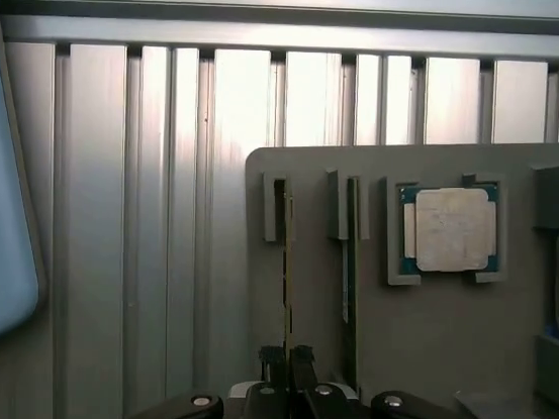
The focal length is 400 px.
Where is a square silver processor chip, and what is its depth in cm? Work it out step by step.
Pixel: (454, 217)
Edges: (455, 188), (455, 271)
Size in pixels = 271 - 188 = 83 px
Physical size ~ 4.3 cm
Depth = focal length * physical size / size in pixels = 400 * 4.3 / 83 = 20.7 cm
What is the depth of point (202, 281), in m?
0.22
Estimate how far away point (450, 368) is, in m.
0.22
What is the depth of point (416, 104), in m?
0.23
